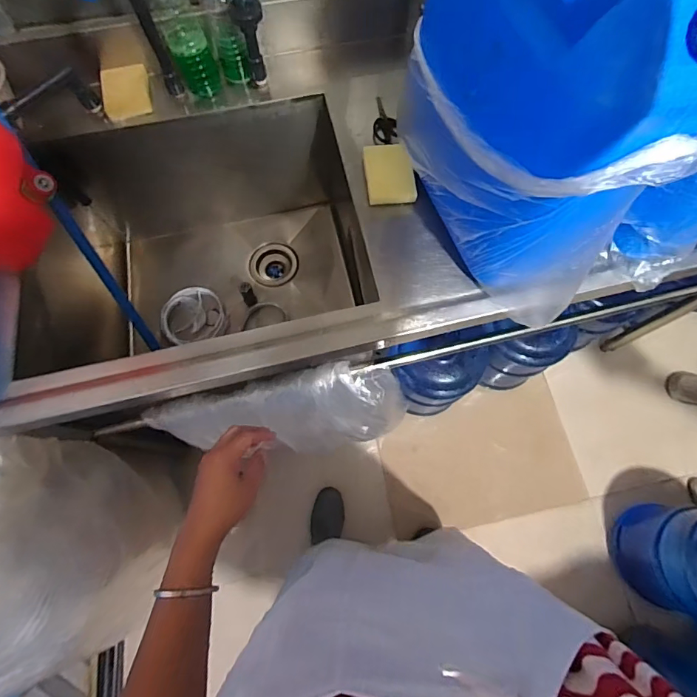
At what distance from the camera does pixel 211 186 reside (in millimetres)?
1106

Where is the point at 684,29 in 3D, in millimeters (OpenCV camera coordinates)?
(239, -228, 279)

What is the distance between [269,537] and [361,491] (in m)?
0.541

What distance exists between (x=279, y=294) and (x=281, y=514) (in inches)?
41.05

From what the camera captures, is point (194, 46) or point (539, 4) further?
point (194, 46)

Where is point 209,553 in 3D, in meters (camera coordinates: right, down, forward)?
(-0.143, 0.206, 0.492)

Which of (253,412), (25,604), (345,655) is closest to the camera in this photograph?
(345,655)

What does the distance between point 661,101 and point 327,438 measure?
97.3 cm

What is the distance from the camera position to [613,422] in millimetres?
1515

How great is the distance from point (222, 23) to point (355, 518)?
132.8 cm

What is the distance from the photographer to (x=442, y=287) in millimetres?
665

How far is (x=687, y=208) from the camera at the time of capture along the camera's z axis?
0.513 metres

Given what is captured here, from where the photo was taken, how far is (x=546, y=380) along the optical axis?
154.7 centimetres

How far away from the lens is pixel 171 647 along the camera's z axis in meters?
0.465

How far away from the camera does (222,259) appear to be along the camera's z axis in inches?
44.51

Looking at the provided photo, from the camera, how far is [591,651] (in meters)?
0.258

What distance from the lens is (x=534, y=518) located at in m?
1.453

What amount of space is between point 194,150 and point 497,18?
885 millimetres

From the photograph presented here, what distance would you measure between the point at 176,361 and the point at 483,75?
21.07 inches

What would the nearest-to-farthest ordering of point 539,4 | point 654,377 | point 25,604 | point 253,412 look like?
point 539,4, point 25,604, point 253,412, point 654,377

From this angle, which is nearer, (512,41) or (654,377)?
(512,41)

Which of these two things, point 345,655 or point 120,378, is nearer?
point 345,655

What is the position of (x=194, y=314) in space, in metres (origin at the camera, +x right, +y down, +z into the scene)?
(-0.358, -0.088, 1.031)
